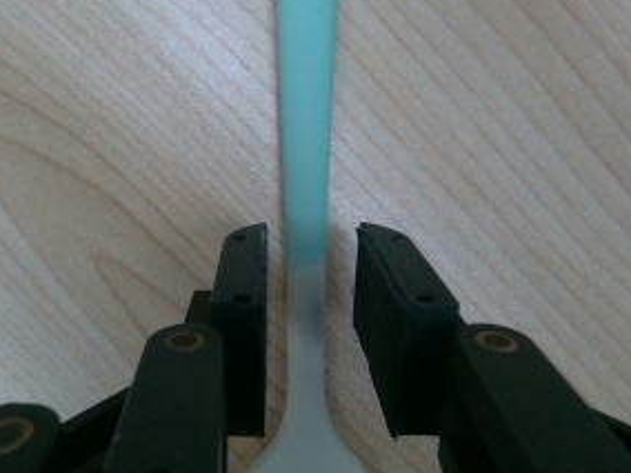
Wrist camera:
Input: Please verify whether the lens is less than 30 centimetres from the point at (x=456, y=207).
Output: Yes
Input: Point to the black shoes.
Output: Can't see any black shoes
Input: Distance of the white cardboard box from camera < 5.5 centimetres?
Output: No white cardboard box in this image
Input: Not the pixel distance, the real one: how far is the slim teal utensil near (x=303, y=134) from the point at (x=507, y=3)? Roughly is fine. Don't use digits.
Output: Six centimetres
Input: Give me the depth of the point at (x=118, y=300). Roughly is fine. Don't use digits.
Output: Eleven centimetres
